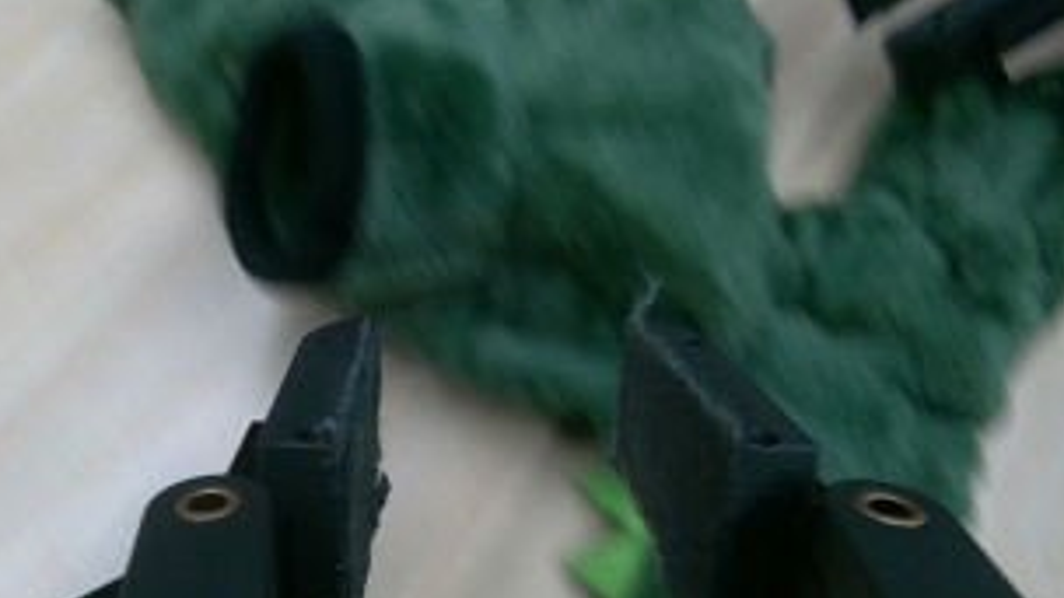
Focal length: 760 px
[request] Work out how far the black cuff is from the camera's viewpoint.
[reply] About 16.8 centimeters
[request] How far away does the garment sit from the point where this was shot?
[reply] About 15.4 centimeters
